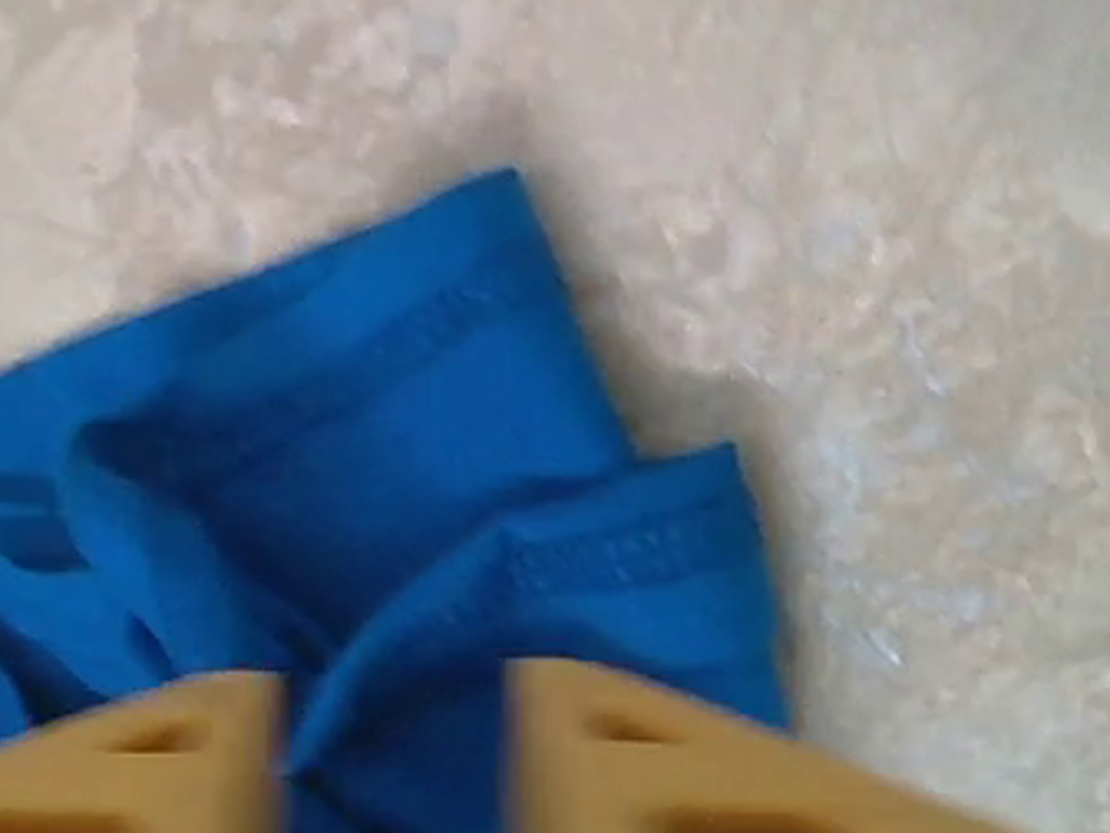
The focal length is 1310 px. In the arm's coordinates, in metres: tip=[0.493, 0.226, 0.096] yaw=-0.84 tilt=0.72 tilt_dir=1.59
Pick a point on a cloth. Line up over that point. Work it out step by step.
Cloth: pixel (348, 471)
Spot straight below the gripper: (755, 526)
Error right in the image ≈ -0.057 m
Error up in the image ≈ 0.002 m
Image right, in the arm's axes = (cos(yaw), sin(yaw)) = (cos(-0.84), sin(-0.84)) = (0.667, -0.745)
Image up, in the arm's axes = (-sin(yaw), cos(yaw)) = (0.745, 0.667)
Move = error right × image right + error up × image up = -0.057 × (0.667, -0.745) + 0.002 × (0.745, 0.667) = (-0.037, 0.044) m
Target = tip + move = (0.493, 0.226) + (-0.037, 0.044) = (0.456, 0.270) m
Distance to move = √((-0.037)² + 0.044²) = 0.057 m
Lined up before moving (within 0.02 m)? 0.057 ≥ 0.02, so no
